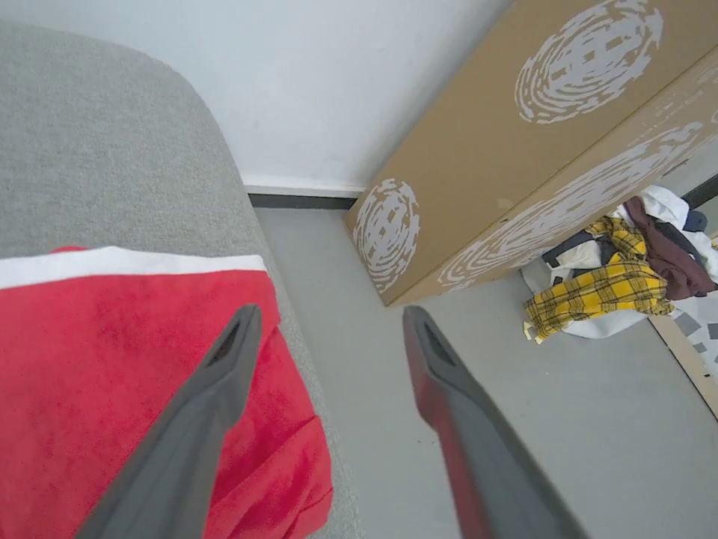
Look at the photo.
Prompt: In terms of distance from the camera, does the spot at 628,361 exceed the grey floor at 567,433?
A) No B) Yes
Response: B

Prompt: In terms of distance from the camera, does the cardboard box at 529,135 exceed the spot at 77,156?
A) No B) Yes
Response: B

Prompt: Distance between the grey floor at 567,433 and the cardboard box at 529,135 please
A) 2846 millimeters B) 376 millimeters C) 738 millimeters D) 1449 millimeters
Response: C

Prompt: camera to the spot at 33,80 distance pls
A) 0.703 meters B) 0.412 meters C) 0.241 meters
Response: C

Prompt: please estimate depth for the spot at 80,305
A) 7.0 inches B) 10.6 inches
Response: A

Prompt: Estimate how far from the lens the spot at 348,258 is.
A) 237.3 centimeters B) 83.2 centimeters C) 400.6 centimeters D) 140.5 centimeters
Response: B

